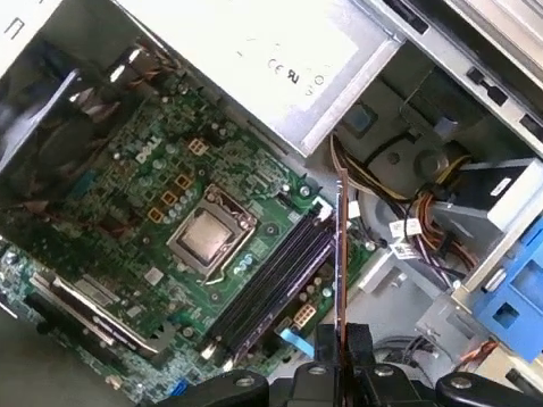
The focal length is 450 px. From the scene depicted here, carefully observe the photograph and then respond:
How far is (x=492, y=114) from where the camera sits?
23.8 centimetres

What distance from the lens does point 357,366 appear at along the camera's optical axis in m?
0.127

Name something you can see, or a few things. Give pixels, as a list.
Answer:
- ram (340,249)

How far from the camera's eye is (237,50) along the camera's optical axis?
0.235m

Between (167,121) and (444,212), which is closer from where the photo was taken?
(444,212)

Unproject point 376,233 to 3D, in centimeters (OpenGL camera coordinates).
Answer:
(9.2, -2.6, -38.6)

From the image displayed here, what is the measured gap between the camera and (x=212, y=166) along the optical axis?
383 millimetres

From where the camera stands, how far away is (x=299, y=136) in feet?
0.771

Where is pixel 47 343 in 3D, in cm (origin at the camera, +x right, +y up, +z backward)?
(-19.2, -12.1, -39.4)

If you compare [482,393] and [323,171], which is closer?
[482,393]

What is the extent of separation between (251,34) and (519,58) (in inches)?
10.29

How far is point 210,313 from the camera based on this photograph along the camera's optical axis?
0.390 metres

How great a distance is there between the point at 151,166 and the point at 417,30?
0.811 ft

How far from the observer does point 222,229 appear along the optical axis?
1.250 ft

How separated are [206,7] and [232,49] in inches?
0.98

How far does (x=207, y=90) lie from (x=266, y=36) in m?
0.164

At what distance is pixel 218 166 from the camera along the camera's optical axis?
0.383m

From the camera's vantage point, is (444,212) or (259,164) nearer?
(444,212)
